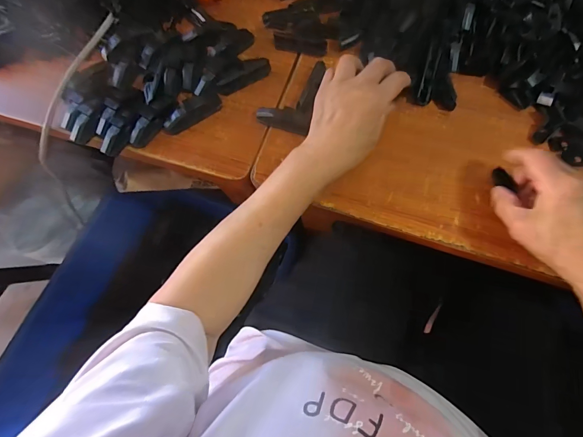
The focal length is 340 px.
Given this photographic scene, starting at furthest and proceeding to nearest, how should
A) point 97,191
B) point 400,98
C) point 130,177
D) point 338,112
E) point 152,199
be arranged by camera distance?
1. point 97,191
2. point 152,199
3. point 130,177
4. point 400,98
5. point 338,112

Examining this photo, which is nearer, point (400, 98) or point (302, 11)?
point (400, 98)

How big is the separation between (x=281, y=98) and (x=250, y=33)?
116mm

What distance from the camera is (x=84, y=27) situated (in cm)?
48.5

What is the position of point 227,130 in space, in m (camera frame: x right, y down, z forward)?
(-0.078, -0.112, 0.427)

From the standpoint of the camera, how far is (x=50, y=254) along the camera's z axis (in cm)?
102.3

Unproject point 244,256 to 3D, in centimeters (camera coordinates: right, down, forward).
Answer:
(-4.4, 3.5, 34.2)

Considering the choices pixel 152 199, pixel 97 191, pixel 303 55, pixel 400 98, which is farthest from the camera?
pixel 97 191

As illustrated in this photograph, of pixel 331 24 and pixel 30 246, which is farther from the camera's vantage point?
pixel 30 246

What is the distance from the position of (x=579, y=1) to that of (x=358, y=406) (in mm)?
518

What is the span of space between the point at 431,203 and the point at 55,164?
2.918 feet

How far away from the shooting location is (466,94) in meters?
0.410

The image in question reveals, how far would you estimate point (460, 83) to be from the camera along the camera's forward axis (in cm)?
41.5

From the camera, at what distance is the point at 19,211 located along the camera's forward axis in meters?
0.827

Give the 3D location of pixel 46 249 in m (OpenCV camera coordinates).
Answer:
(-0.653, 0.076, 1.004)

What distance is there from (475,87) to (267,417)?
17.15 inches

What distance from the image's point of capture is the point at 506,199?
1.051ft

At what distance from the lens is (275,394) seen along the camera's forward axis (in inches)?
10.57

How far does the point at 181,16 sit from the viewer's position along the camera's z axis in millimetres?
491

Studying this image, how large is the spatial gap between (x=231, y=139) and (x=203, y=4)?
0.219 m

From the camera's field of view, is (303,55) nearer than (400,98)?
No

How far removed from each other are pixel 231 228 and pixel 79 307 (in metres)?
0.619

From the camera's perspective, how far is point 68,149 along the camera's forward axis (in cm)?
88.9
